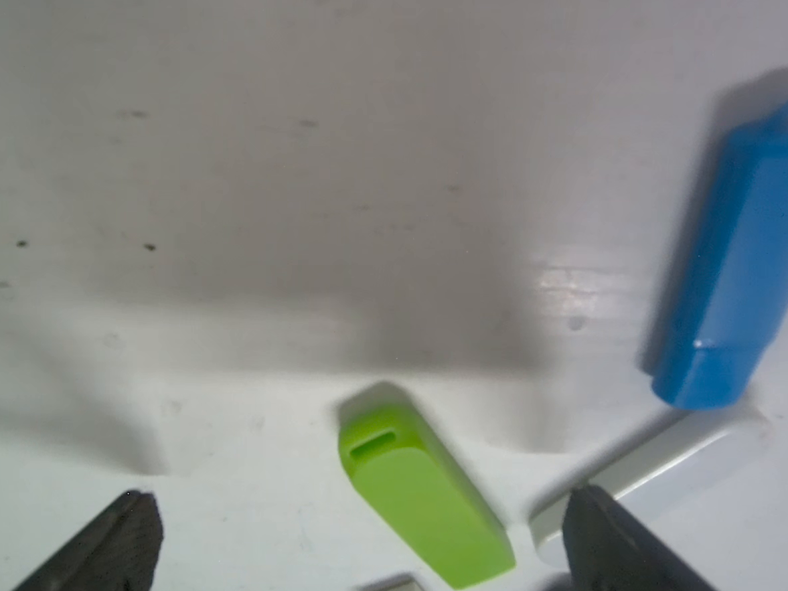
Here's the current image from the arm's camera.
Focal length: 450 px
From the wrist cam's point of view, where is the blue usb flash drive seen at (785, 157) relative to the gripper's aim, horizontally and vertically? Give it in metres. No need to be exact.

0.06 m right, 0.07 m up

